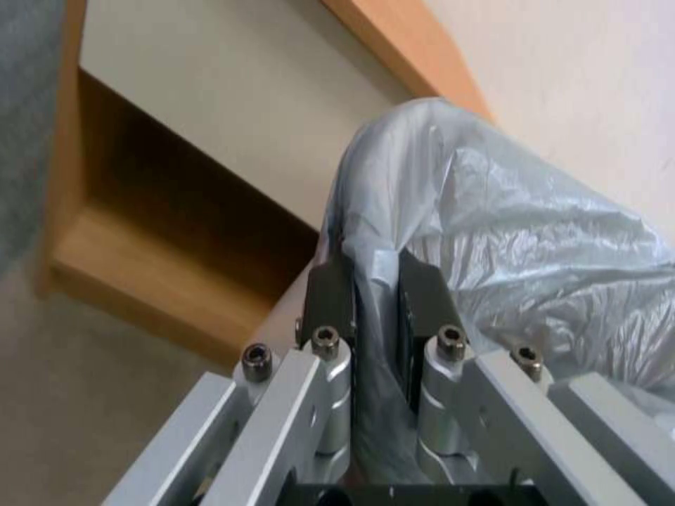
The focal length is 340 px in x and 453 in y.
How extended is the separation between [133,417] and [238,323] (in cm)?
15.7

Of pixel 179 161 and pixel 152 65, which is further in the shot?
pixel 179 161

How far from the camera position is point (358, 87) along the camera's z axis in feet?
0.921

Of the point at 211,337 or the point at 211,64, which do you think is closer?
the point at 211,64

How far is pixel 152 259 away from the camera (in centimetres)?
46.2

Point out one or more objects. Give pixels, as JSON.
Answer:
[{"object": "bag", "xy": [528, 232]}]

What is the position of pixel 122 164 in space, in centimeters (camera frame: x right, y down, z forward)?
(-31.5, -9.6, 49.8)

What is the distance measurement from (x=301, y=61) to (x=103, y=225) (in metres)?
0.336

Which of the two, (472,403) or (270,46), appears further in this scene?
(270,46)

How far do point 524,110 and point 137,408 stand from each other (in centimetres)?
75.7

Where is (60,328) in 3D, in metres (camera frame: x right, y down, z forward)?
(-0.339, 0.071, 0.414)

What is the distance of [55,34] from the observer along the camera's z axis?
62.0 cm

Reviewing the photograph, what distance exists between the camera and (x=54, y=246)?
38.0 cm

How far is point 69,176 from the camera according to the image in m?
0.342

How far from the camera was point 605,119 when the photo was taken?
67.3cm

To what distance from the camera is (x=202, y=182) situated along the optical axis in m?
0.581

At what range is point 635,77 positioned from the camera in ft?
2.067

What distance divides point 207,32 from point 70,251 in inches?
11.37
